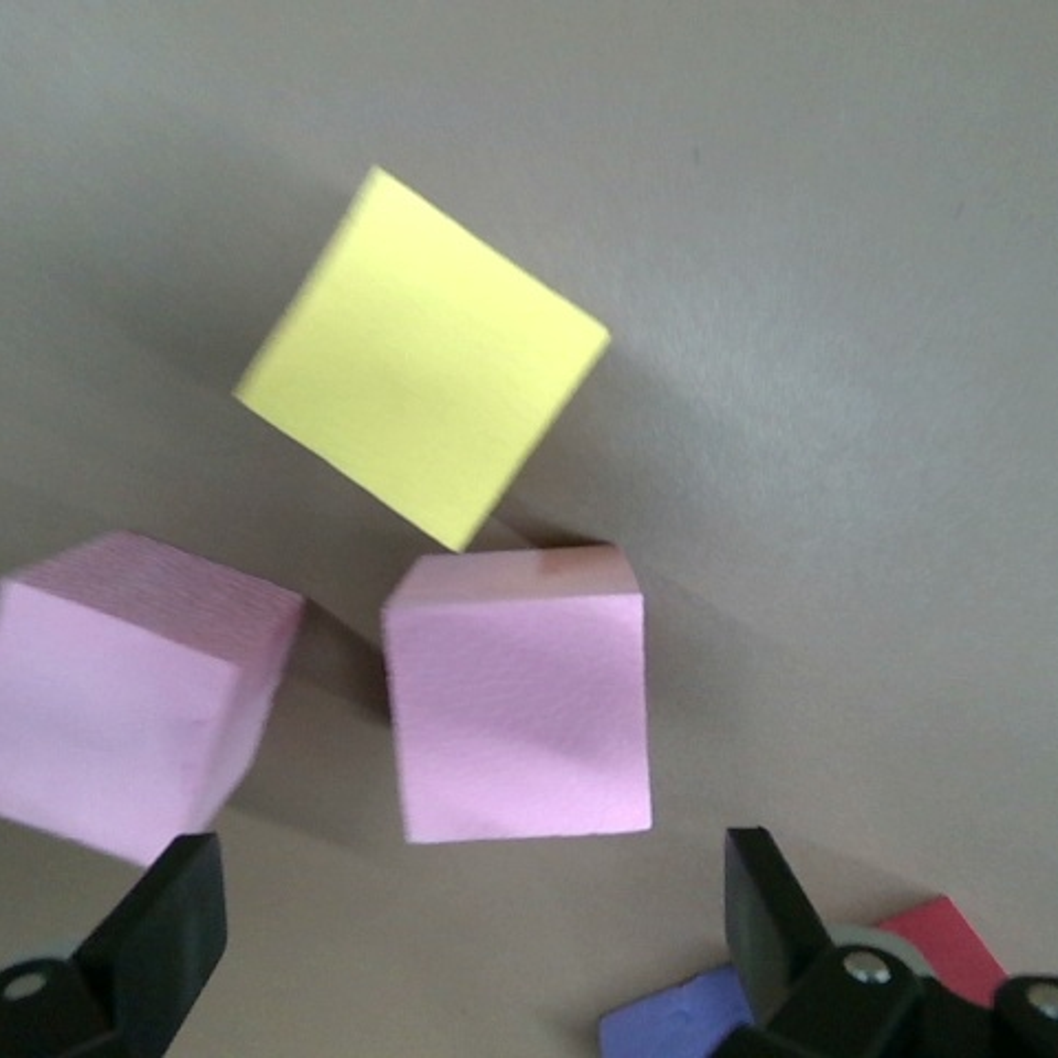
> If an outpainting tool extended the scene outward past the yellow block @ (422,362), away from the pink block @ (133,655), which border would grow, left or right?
right
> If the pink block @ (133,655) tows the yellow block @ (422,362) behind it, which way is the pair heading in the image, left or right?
left
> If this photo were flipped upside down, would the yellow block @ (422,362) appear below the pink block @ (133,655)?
yes
